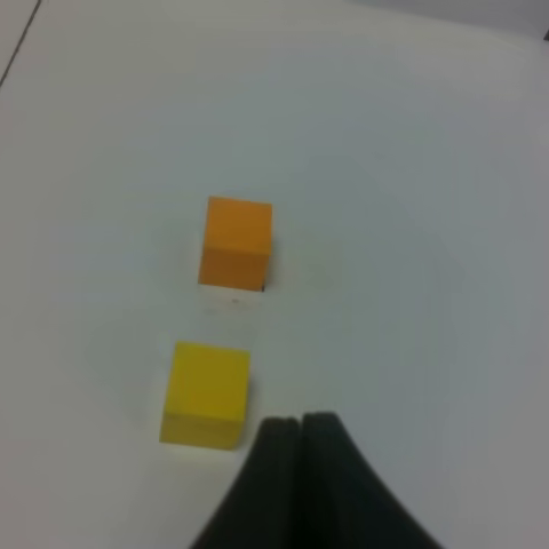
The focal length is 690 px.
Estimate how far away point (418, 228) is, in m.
0.515
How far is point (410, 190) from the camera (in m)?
0.539
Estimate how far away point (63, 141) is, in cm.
49.7
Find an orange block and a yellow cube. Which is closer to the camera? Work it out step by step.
Orange block: pixel (237, 245), depth ~ 41.6 cm
Yellow cube: pixel (204, 414), depth ~ 35.2 cm
Depths: 35.2 < 41.6
Closer to the camera: yellow cube
